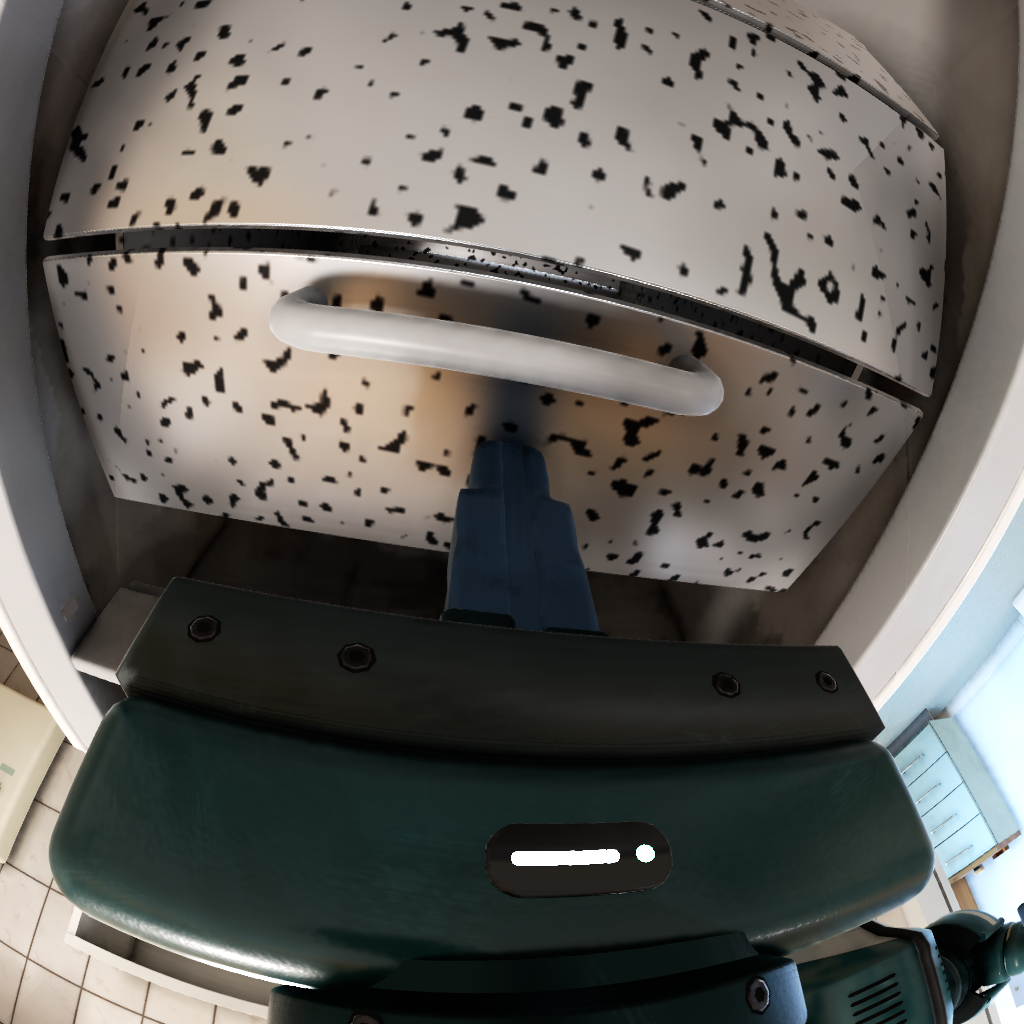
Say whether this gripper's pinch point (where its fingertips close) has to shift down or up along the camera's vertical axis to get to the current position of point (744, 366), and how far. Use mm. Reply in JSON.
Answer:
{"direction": "up", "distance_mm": 28}

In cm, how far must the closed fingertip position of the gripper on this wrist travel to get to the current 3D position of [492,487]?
3.1

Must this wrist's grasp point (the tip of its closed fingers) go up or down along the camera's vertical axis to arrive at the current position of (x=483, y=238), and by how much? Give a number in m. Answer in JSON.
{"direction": "up", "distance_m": 0.052}

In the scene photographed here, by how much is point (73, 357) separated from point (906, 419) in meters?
0.28

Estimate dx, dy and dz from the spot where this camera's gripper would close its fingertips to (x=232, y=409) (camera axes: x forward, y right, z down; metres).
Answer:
(-0.016, -0.084, -0.019)

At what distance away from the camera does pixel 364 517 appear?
0.17m

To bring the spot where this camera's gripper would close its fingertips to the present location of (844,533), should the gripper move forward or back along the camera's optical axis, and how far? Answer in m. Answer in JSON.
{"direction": "forward", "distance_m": 0.057}

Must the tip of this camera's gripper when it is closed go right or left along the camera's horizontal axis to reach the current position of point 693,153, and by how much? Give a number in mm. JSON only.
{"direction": "right", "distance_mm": 50}

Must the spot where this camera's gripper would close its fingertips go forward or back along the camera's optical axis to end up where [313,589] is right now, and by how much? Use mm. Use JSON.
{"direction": "forward", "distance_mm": 170}

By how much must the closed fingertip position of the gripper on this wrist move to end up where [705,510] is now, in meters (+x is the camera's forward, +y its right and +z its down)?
(0.014, 0.069, 0.012)

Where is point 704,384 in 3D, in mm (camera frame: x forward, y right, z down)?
(103, 42, -28)

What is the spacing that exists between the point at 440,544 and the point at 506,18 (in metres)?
0.17

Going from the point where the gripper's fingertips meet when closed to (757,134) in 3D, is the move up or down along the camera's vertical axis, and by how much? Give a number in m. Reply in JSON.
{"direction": "up", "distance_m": 0.095}

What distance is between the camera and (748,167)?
0.345 ft

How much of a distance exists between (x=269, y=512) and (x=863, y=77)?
10.64 inches

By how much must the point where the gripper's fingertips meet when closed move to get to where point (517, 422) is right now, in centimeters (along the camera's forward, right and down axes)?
(-1.1, 0.4, -1.3)

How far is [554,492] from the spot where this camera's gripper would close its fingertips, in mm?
19

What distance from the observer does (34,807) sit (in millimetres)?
681

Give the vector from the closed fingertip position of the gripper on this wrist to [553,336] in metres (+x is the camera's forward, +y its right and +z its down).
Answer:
(-0.030, 0.013, -0.032)

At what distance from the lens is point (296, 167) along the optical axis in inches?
3.78
